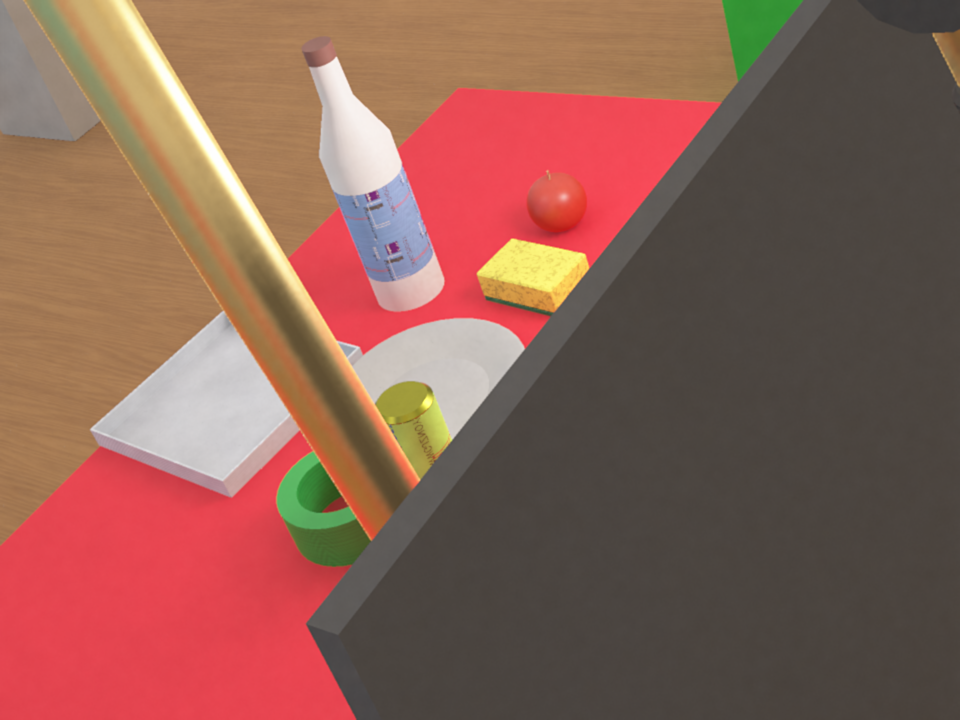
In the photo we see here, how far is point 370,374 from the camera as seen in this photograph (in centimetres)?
147.7

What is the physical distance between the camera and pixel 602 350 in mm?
815

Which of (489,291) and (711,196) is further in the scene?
(489,291)

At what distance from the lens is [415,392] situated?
4.038 ft

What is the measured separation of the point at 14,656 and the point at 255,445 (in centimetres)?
29.9

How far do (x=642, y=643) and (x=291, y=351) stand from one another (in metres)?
0.285

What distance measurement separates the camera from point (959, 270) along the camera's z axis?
1.297 m

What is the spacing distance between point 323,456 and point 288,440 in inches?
18.64

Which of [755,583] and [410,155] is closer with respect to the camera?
[755,583]

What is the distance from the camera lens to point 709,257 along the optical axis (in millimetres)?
903

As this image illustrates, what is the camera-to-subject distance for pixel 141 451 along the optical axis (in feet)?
4.842

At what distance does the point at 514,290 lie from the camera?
1499 mm

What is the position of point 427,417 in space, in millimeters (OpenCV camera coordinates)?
(-43, 48, 1219)

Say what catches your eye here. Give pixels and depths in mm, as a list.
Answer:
- tray (205,413): 1524 mm

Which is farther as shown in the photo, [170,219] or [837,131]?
[837,131]

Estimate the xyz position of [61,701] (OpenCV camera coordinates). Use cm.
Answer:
(-35.8, 29.2, 126.0)

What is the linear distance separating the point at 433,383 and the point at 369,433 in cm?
47.2

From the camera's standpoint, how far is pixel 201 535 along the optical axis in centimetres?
137.8
